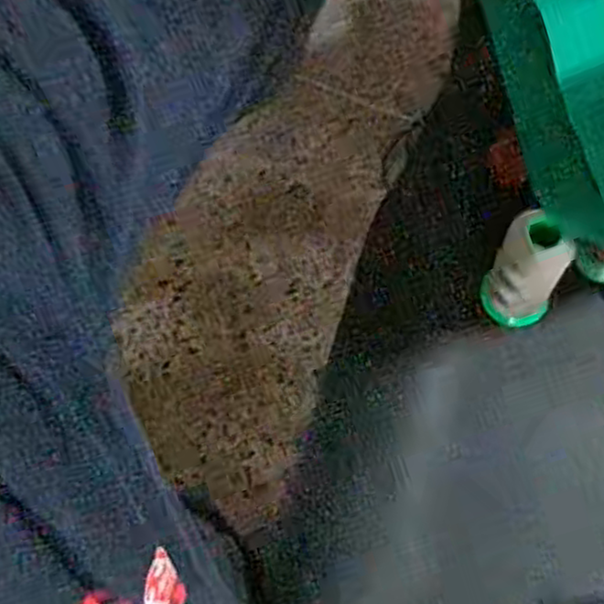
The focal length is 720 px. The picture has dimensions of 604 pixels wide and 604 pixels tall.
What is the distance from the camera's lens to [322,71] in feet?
1.904

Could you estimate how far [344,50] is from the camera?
577 mm

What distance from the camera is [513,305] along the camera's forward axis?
592mm

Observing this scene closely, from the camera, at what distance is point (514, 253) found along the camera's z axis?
1.779 ft

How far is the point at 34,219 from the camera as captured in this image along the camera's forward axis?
451 millimetres

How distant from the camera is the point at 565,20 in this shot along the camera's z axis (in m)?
0.566

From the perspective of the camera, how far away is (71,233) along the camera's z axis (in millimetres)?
458

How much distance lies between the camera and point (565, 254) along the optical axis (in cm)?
52.6

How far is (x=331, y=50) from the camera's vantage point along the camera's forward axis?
57.5cm
